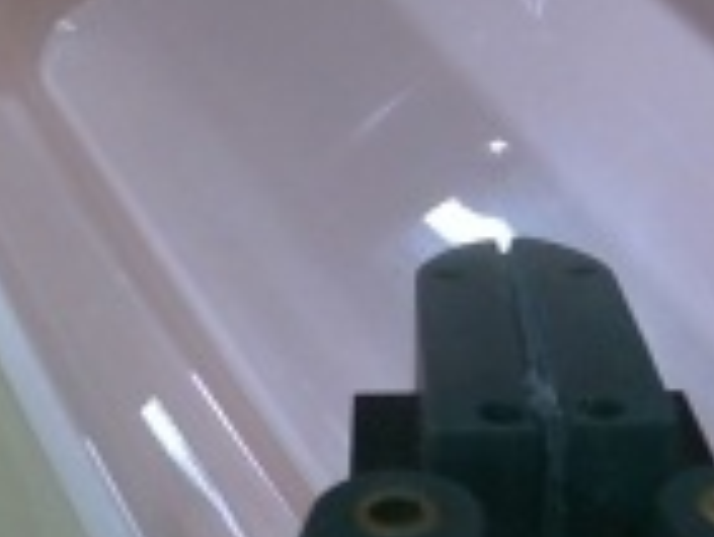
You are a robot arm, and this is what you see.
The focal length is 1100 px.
[request] I need to know if the surface at (549,255) is closer than 25 cm to the camera.
[reply] Yes
[request] Could you estimate how far the surface at (88,357) is from the camera?
[reply] ~23.3 cm
[request] If I'm looking through this camera, how far away is the surface at (392,210)?
[reply] ~23.5 cm
[request] Compare the depth of the surface at (427,534) and the surface at (468,154); which is closer to the camera?
[reply] The surface at (427,534)
[request] Taking depth into account, what's the distance between the surface at (427,534) and the surface at (179,499)?
[reply] ~15.7 cm
[request] Guess how far the surface at (463,195) is from the lens.
[reply] ~23.3 cm
[request] The surface at (179,499) — depth?
[reply] ~21.9 cm
